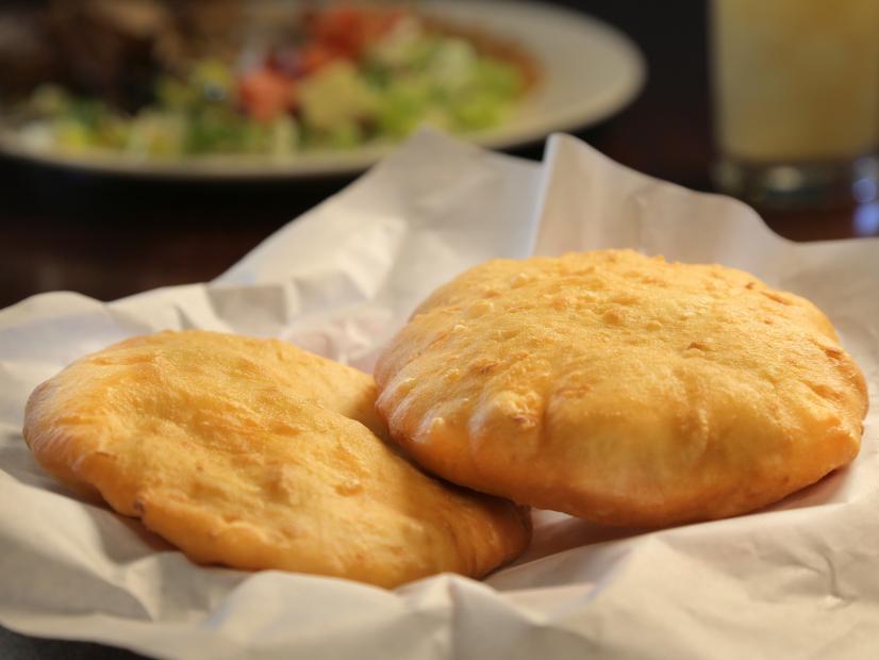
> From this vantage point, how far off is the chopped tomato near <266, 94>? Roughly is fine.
Roughly 0.83 meters from the viewpoint.
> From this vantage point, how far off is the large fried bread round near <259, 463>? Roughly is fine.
Roughly 0.43 meters from the viewpoint.
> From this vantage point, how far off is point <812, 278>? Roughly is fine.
Roughly 0.54 meters from the viewpoint.
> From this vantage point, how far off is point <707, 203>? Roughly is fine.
Roughly 0.56 meters from the viewpoint.
